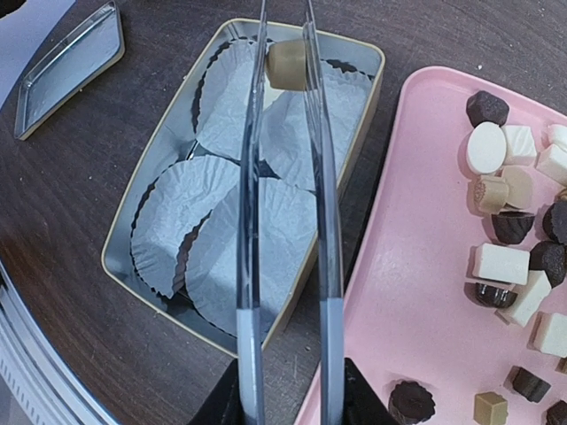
If you want to line up with the pink tray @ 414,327, is it a left or a right move?

right

What direction, left or right, puts the gripper in line with the dark brown chocolate @ 485,106?

right

How much should the hand move up or down, in its own frame, to line up with the dark brown chocolate @ 485,106? A rough figure will do. Say it as you would aloud.

eighty-five millimetres up

How far away from the viewer does the pink tray sit? A rough figure will do. Say it as you would aloud.

one hundred sixty-five millimetres

Forward distance along the gripper's pointing direction, fingertips to the dark brown chocolate @ 485,106? A rough figure will do. Say it as you would aloud.

one hundred nineteen millimetres

